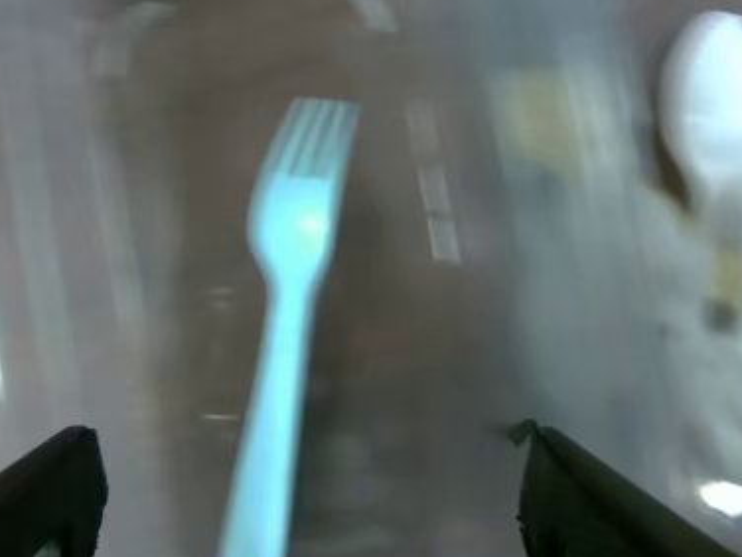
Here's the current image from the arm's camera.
Prompt: How far off are the gripper fingertips from the white fork? Write numbers in words.
Response: fourteen centimetres

